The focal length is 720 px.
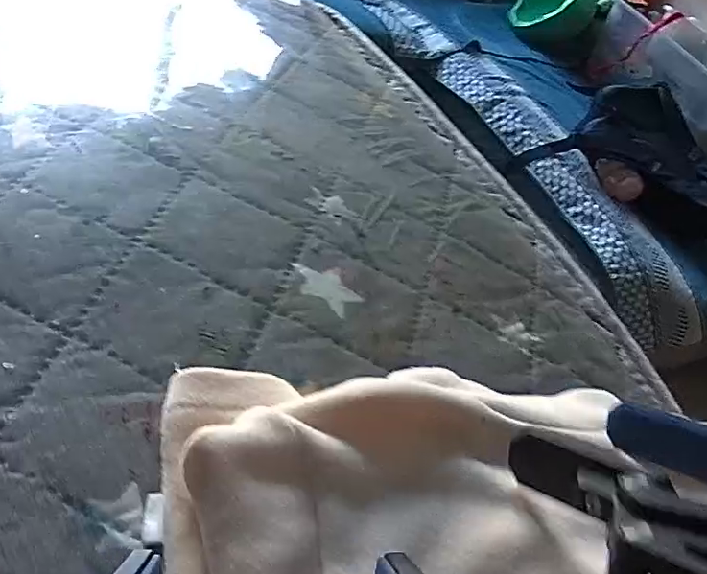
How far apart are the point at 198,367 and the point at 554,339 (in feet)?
0.567

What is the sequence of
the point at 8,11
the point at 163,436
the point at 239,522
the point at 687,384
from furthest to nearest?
the point at 687,384 > the point at 8,11 > the point at 163,436 > the point at 239,522

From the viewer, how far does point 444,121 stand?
44.0cm

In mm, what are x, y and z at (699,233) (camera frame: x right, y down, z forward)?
(697, -128, 1318)

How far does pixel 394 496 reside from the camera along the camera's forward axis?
197mm

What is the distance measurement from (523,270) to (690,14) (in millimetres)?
1823

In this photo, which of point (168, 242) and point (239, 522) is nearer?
point (239, 522)

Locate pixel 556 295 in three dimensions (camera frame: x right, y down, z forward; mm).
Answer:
(103, 2, 352)

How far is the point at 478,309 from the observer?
31.3 centimetres

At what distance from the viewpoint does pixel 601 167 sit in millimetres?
1305

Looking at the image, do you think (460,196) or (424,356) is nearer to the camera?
(424,356)

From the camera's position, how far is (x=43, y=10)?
362 mm

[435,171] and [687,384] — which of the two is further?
[687,384]

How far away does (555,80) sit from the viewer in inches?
62.99

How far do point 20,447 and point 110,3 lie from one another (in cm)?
31.1

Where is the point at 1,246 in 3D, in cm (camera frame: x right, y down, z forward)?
(-12.3, -1.7, 23.0)

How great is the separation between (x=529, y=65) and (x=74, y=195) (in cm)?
153.6

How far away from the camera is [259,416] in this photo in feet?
0.613

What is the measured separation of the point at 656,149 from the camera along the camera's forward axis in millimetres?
1334

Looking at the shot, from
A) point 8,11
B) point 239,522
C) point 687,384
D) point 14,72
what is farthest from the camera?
point 687,384

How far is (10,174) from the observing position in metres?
0.258

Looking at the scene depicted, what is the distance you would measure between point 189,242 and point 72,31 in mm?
177

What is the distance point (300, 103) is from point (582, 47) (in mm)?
1595
